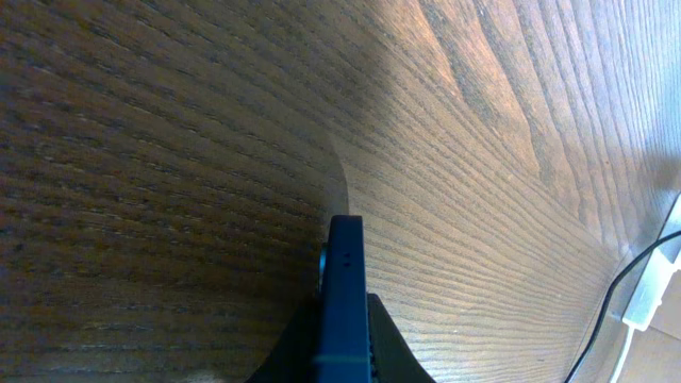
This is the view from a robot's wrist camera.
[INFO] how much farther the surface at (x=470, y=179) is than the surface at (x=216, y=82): 66 millimeters
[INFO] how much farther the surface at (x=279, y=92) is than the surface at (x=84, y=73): 21 millimeters
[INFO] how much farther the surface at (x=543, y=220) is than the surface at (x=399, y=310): 65 millimeters
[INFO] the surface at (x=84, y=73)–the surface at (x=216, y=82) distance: 20 millimeters
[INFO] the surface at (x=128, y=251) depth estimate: 63 millimeters
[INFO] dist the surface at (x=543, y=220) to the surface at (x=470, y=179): 90 millimeters
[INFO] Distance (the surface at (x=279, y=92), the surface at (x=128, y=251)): 42 millimeters
